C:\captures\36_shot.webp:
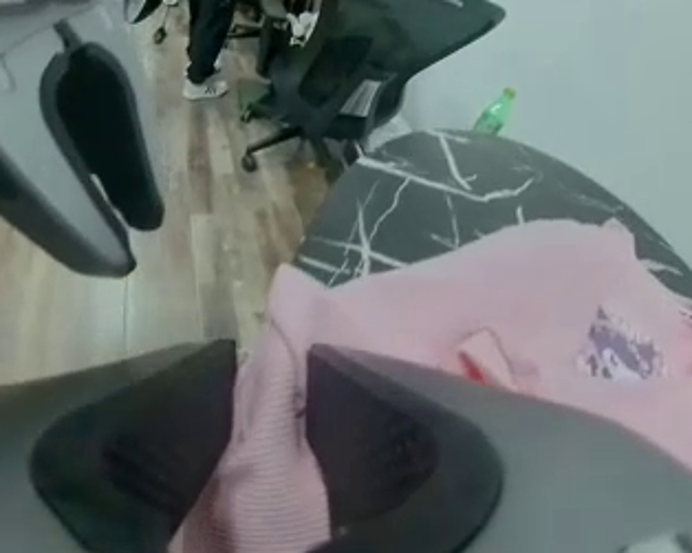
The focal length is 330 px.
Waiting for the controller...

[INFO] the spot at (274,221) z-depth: 117.7 cm
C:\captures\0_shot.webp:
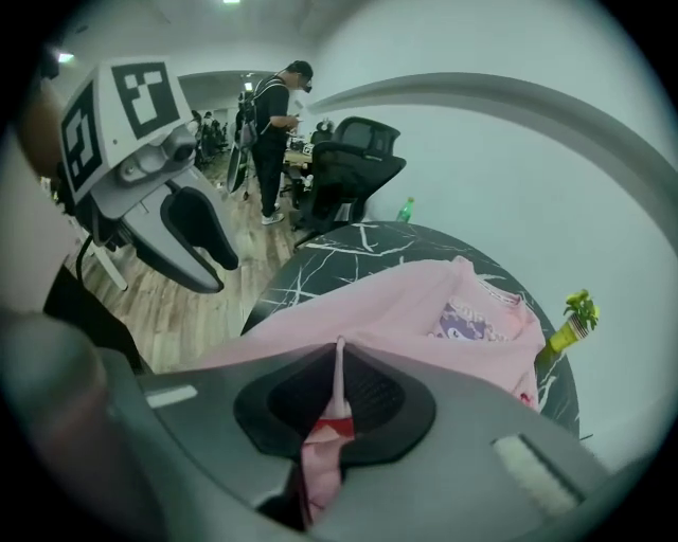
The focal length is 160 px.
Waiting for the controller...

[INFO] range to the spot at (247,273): 108.9 cm
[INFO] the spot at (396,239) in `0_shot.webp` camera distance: 37.8 cm
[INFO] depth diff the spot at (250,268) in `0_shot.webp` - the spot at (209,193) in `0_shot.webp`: 100.5 cm
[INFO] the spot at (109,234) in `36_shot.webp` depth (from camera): 10.9 cm
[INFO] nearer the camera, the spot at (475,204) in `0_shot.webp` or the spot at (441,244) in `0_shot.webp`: The spot at (441,244) in `0_shot.webp`
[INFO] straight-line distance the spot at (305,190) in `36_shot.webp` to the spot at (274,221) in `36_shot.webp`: 23.5 cm
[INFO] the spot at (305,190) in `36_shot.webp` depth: 132.7 cm
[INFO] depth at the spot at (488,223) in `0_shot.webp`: 64.1 cm
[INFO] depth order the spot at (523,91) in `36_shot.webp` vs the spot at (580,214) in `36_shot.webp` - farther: The spot at (523,91) in `36_shot.webp`
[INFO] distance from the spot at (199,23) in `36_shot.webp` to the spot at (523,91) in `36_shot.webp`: 135.9 cm
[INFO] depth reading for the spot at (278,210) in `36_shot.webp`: 121.5 cm
